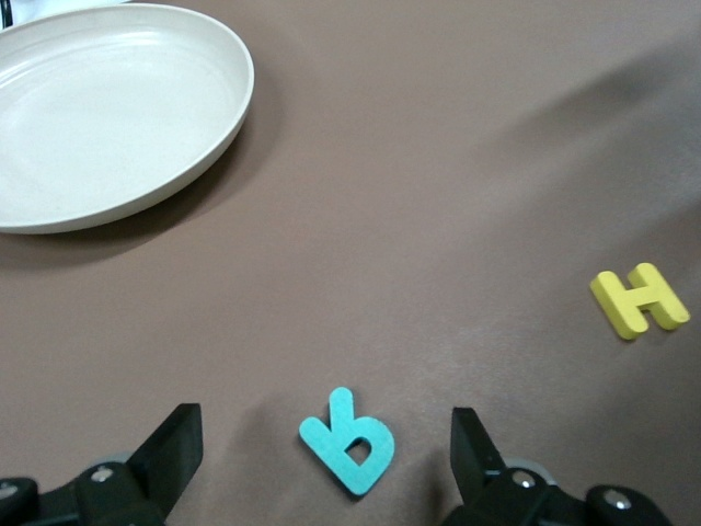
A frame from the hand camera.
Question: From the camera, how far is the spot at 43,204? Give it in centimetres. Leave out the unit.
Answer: 22.7

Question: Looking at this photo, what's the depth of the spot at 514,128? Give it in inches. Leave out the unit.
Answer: 10.2

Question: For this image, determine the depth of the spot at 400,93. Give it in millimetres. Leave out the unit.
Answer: 280

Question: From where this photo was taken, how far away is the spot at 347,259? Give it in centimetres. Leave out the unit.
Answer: 20.9

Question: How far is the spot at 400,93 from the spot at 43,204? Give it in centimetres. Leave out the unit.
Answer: 22.1

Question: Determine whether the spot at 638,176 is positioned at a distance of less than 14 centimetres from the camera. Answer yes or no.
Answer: No.

